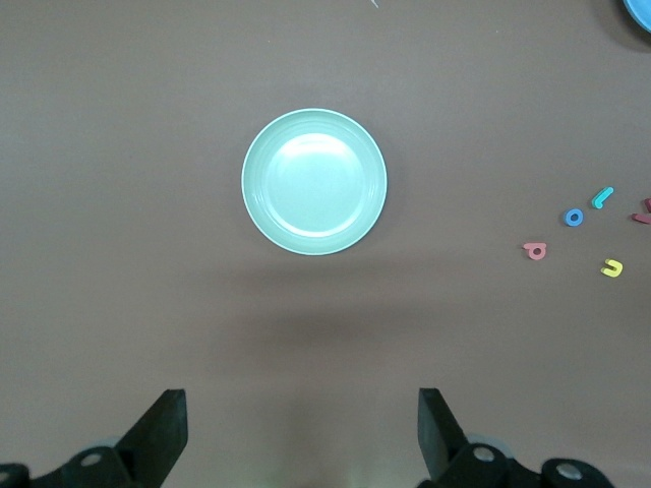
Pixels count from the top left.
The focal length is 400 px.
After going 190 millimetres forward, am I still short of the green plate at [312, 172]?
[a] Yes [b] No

[a]

